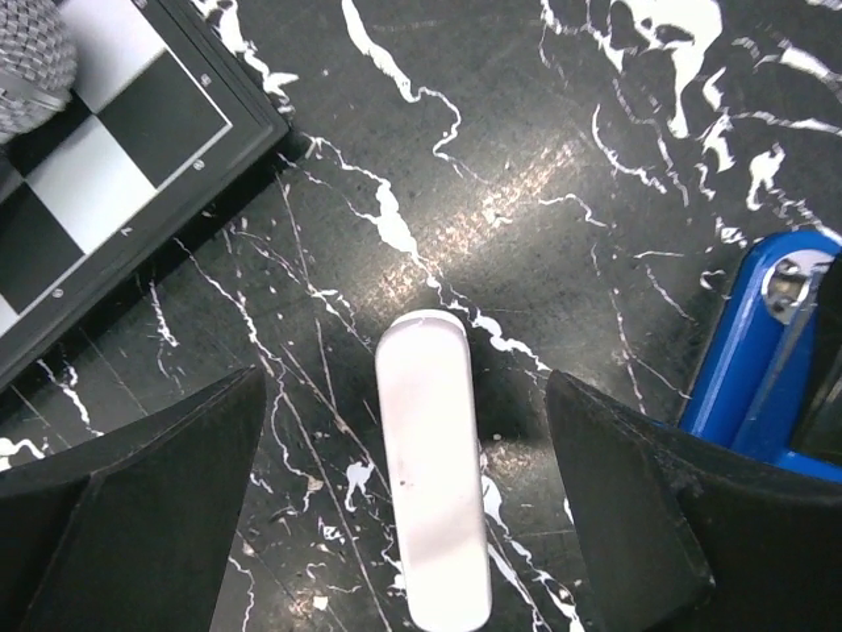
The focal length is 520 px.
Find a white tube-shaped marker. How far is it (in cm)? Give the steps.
Location: (425, 387)
Edges: (390, 476), (478, 467)
Size in pixels = √((478 - 390)² + (476 - 467)²) = 88 px
True size ≈ 2.7 cm
Depth = focal length · true size / size in pixels = 520 · 2.7 / 88 = 16.0 cm
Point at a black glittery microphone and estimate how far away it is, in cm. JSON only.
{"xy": [36, 42], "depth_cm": 15.0}
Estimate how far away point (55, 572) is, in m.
0.065
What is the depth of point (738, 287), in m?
0.186
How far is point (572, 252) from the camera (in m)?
0.193
